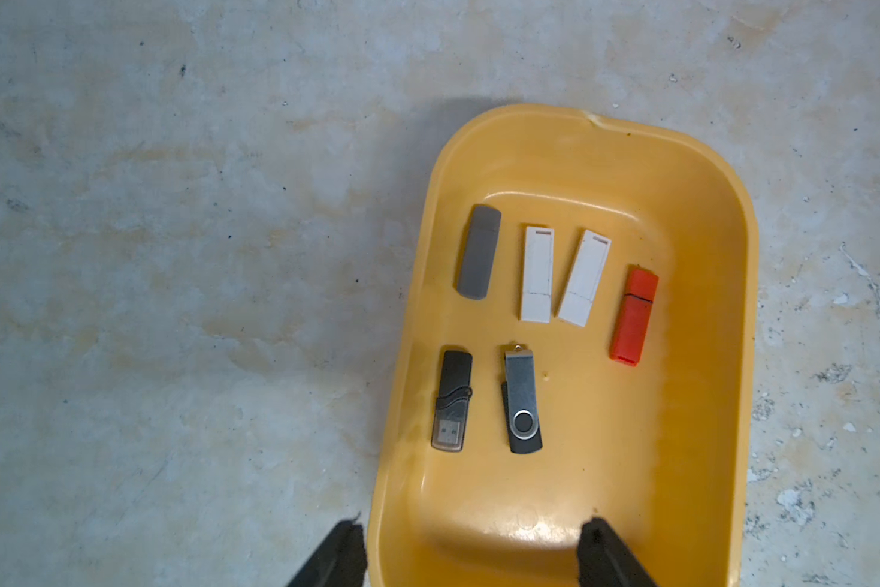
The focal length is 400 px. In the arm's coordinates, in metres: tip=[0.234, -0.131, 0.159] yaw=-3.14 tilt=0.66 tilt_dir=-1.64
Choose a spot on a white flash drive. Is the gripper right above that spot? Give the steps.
White flash drive: at (574, 312)
Spot straight below the gripper: (467, 449)
Gap right in the image ≈ 0.065 m
Gap up in the image ≈ 0.076 m
Image right, in the arm's axes = (cos(yaw), sin(yaw)) = (cos(-3.14), sin(-3.14)) = (-1.000, -0.002)
Image up, in the arm's axes = (-sin(yaw), cos(yaw)) = (0.002, -1.000)
Move = gap right × image right + gap up × image up = 0.065 × (-1.000, -0.002) + 0.076 × (0.002, -1.000) = (-0.065, -0.076) m
Target = tip + move = (0.234, -0.131) + (-0.065, -0.076) = (0.169, -0.207) m
Length of the move = √((-0.065)² + (-0.076)²) = 0.100 m
Lined up (within 0.02 m)? 0.100 ≥ 0.02, so no
